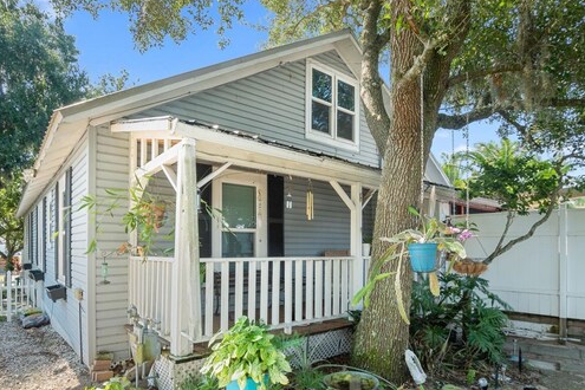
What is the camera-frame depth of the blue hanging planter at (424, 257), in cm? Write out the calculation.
Edges: (422, 242), (422, 273)
True span parallel to the image plane: about 25.9 cm
Span in the image = 273 - 242 = 31 px
Focal length: about 370 px
Depth = focal length * true span / span in the image = 370 * 25.9 / 31 = 309.1 cm
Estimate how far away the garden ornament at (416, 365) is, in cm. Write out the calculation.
Edges: (406, 349), (423, 384)
True span parallel to the image plane: about 39.9 cm
Span in the image = sqrt((423 - 406)^2 + (384 - 349)^2) = 39 px
Depth = focal length * true span / span in the image = 370 * 39.9 / 39 = 378.5 cm
